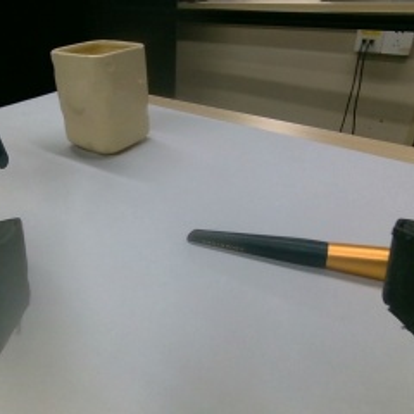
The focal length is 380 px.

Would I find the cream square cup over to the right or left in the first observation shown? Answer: left
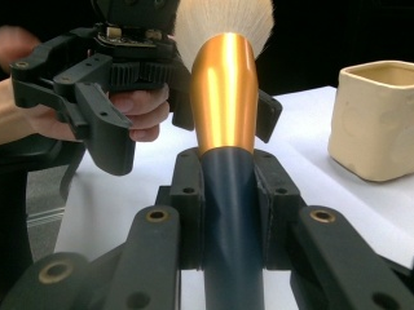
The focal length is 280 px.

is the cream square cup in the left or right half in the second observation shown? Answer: right
